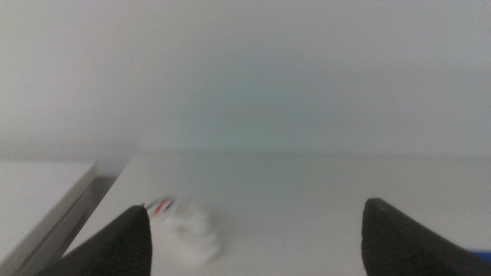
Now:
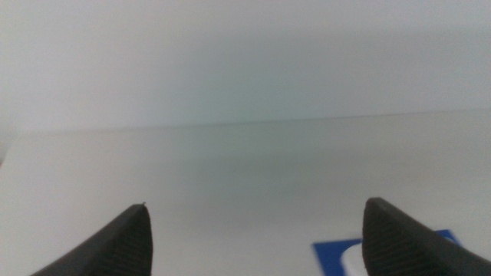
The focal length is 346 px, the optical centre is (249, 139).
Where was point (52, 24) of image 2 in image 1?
[184, 50]
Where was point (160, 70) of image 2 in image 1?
[264, 94]
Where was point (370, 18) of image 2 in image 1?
[465, 50]
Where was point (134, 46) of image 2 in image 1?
[245, 71]
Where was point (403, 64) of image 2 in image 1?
out of view
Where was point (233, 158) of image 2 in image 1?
[328, 176]
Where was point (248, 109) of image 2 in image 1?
[341, 138]
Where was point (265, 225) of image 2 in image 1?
hidden
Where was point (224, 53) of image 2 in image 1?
[322, 80]
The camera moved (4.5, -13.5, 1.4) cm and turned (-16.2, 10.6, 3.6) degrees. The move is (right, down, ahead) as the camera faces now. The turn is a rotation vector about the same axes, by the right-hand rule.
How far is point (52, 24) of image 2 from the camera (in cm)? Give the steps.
In image 1: (184, 50)
Lens distortion: small
With the camera's turn undone = (184, 50) rotated by (16.2, -10.6, -3.6) degrees = (91, -68)
Parallax in y = -68 - 24 = -92 px
Pixels from centre = -68 - 139 = -207 px
Depth = (focal length * move down - pixels from centre * move ahead) / parallax = (346 * (-13.5) - (-207) * 1.4) / (-92) = (-4671 - (-289.8)) / (-92) = -4381.2 / (-92) = 47.6 cm
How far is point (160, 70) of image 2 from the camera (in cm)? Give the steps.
In image 1: (264, 94)
Lens distortion: small
With the camera's turn undone = (264, 94) rotated by (16.2, -10.6, -3.6) degrees = (191, -12)
Parallax in y = -12 - 70 = -82 px
Pixels from centre = -12 - 139 = -151 px
Depth = (focal length * move down - pixels from centre * move ahead) / parallax = (346 * (-13.5) - (-151) * 1.4) / (-82) = (-4671 - (-211.4)) / (-82) = -4459.6 / (-82) = 54.4 cm
